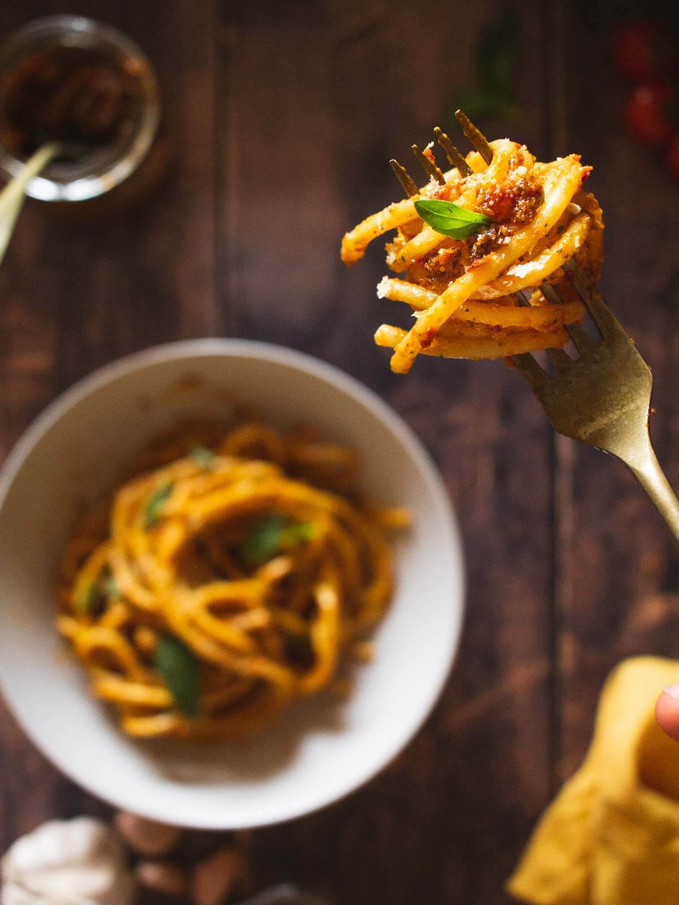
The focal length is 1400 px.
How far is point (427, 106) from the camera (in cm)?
54.4
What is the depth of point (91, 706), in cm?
50.5
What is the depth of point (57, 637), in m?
0.506
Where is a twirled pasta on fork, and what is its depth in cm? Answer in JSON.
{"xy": [484, 251], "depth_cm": 35.6}
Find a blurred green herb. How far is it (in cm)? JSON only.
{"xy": [493, 72], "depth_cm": 53.6}
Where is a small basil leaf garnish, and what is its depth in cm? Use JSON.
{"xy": [179, 672], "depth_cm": 49.0}
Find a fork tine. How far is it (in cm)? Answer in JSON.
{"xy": [592, 300], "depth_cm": 36.6}
